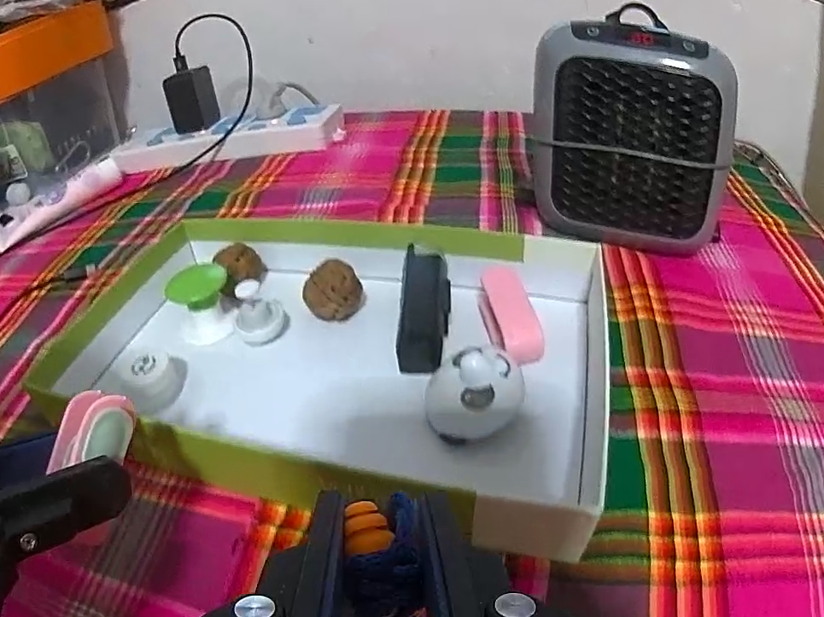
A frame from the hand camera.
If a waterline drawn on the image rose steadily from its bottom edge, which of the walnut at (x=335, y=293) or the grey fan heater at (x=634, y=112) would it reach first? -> the walnut
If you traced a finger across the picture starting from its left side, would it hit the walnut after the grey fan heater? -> no
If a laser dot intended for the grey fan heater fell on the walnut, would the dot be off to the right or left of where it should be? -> left
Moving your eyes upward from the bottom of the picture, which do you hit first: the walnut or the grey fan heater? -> the walnut
